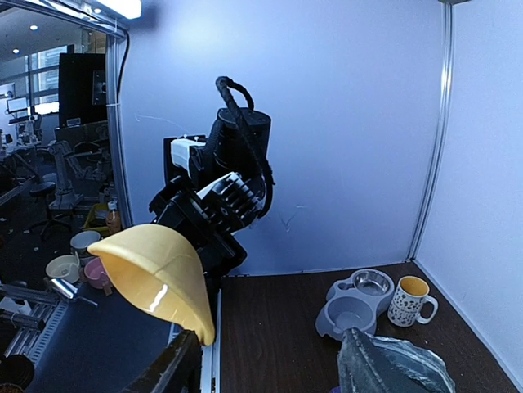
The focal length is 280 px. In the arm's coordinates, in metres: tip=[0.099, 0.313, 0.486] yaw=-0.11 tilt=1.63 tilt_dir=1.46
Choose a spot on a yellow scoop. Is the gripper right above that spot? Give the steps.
Yellow scoop: at (151, 264)
Going straight down, the gripper lands: below the picture
Gap right in the picture ≈ -0.048 m
Gap up in the picture ≈ 0.019 m
Picture right, in the arm's axes = (cos(yaw), sin(yaw)) = (cos(-0.11), sin(-0.11)) = (0.994, -0.110)
Picture up, in the arm's axes = (-sin(yaw), cos(yaw)) = (0.110, 0.994)
Move = gap right * picture right + gap up * picture up = -0.048 * (0.994, -0.110) + 0.019 * (0.110, 0.994) = (-0.046, 0.024) m
Goal = tip + move = (0.099, 0.313) + (-0.046, 0.024) = (0.053, 0.337) m
Distance to move = sqrt((-0.046)^2 + 0.024^2) = 0.052 m
Lined up (within 0.02 m)? 0.052 >= 0.02, so no
